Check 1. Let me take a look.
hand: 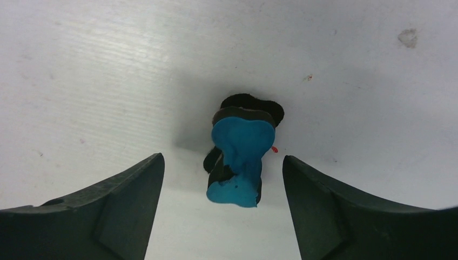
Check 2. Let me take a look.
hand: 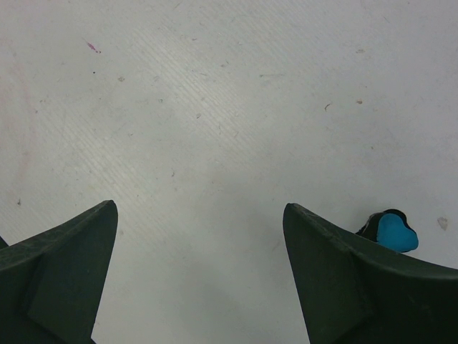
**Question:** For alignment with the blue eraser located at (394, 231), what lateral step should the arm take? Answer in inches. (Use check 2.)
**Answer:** 6.3 inches to the right, approximately.

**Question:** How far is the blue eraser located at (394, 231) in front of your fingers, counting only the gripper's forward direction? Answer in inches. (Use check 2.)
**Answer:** Approximately 1.7 inches.

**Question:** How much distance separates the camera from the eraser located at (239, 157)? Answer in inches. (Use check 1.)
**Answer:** Roughly 5.4 inches from the viewpoint.

